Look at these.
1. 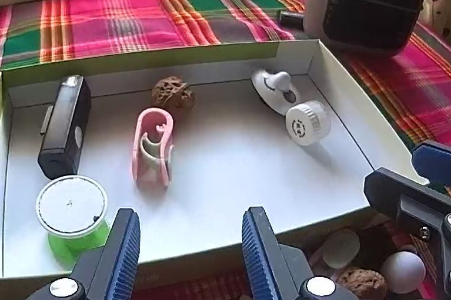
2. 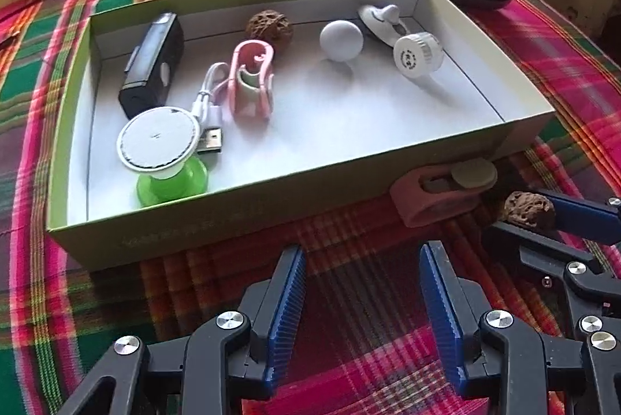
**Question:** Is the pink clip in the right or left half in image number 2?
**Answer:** right

